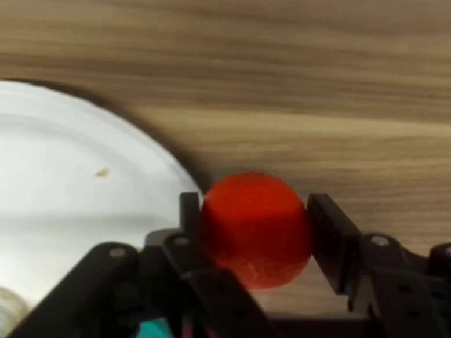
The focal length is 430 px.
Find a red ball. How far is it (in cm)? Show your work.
Location: (254, 214)
Endpoints: (249, 173), (262, 289)
Size in the image = √((262 − 249)² + (289 − 173)²) = 117 px
Real size ≈ 4.3 cm
Distance = focal length × real size / size in the image = 430 × 4.3 / 117 = 15.8 cm
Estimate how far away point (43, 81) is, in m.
0.200
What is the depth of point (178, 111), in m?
0.204
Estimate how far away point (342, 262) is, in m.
0.136
